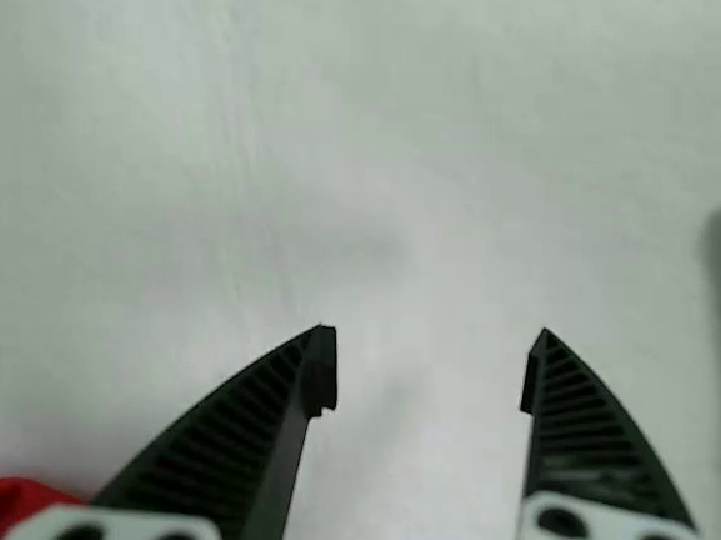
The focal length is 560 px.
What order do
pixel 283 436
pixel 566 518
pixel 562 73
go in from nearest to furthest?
pixel 566 518
pixel 283 436
pixel 562 73

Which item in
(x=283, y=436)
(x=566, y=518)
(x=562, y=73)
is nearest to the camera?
(x=566, y=518)

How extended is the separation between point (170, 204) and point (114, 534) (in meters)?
0.12

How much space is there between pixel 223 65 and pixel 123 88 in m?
0.03

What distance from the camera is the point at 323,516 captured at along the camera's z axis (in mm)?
183

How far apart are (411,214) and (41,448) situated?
0.14m

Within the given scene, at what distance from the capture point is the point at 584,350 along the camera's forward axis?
16.7 cm

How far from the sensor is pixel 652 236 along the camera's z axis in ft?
0.52

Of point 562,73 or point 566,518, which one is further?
point 562,73

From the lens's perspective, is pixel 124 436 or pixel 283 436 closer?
pixel 283 436

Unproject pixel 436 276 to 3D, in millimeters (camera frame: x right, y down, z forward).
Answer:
(23, 2, 168)

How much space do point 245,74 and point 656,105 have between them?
11.6cm

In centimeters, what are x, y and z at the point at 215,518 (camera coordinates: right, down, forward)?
(-2.0, 3.5, 8.0)

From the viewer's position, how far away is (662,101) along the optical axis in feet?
0.51

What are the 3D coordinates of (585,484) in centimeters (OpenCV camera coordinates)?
(3.3, 3.1, 8.3)

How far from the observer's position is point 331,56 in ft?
0.53

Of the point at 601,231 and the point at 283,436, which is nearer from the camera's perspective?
the point at 283,436

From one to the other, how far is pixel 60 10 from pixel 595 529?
188 mm

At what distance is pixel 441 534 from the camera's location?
0.18m

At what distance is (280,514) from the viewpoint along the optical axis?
0.318ft

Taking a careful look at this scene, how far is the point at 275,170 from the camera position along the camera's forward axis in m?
0.17

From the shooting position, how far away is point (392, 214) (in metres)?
0.17
